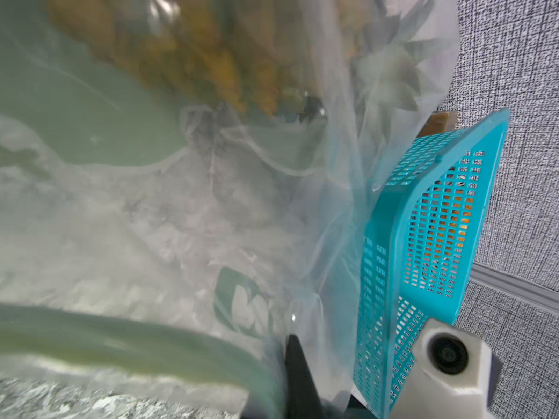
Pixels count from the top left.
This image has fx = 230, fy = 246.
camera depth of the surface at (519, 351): 57.4 centimetres
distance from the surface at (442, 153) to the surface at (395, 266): 8.8 centimetres
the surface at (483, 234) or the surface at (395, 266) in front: the surface at (395, 266)
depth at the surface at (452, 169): 34.0 centimetres
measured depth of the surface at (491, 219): 55.0 centimetres
